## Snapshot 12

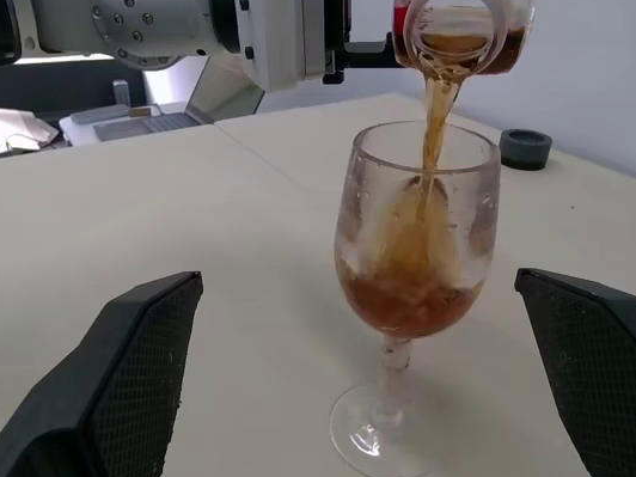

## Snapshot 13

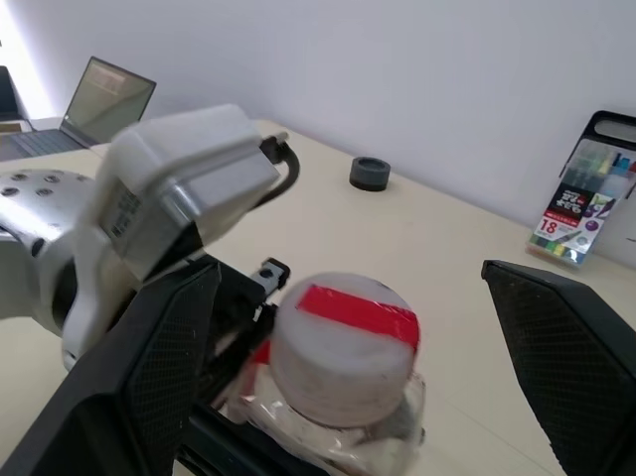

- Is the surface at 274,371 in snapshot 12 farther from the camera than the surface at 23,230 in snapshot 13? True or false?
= True
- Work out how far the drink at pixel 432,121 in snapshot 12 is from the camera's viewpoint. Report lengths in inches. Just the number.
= 7.5
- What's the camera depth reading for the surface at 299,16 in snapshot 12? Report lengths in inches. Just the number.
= 8.3
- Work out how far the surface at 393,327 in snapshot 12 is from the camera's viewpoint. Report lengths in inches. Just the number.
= 7.9
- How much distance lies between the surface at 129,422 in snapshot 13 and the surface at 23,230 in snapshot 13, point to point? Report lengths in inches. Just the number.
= 5.4
